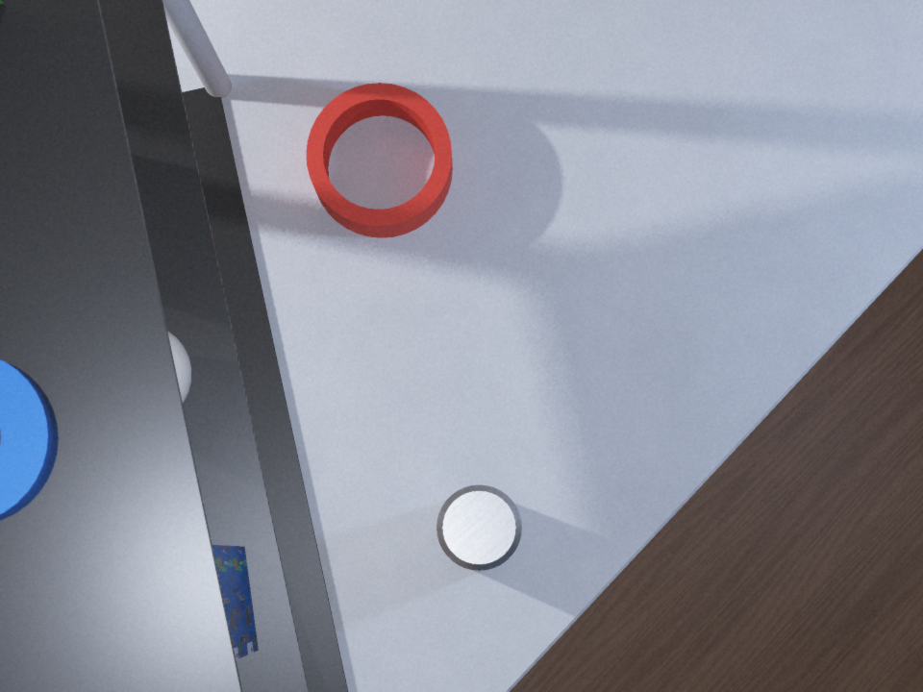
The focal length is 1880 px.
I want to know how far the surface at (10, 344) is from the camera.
About 0.77 metres
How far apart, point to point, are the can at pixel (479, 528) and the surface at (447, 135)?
About 0.28 metres
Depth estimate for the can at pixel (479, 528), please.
About 1.16 metres
